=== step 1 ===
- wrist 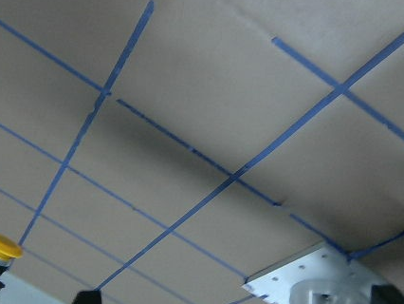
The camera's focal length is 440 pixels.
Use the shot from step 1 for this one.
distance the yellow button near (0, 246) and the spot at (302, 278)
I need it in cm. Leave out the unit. 53.7
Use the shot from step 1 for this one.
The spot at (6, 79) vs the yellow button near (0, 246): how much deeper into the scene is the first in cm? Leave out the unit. 17.5
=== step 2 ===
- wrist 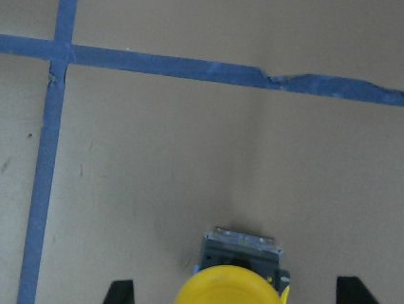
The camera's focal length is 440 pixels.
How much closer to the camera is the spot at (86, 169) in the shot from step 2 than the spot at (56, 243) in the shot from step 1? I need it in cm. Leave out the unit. 86.6
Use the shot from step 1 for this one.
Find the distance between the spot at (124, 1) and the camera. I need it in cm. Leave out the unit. 53.3
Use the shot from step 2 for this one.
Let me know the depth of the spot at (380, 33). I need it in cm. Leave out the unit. 20.6
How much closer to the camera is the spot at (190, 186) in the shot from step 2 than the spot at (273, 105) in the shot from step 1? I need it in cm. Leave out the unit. 35.3
